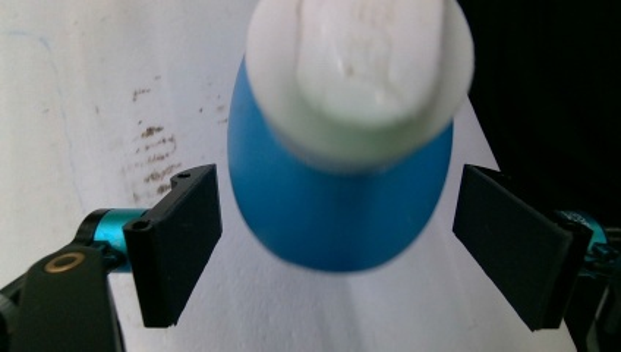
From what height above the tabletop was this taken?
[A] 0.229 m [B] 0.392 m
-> A
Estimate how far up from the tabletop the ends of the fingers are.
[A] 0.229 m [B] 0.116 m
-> B
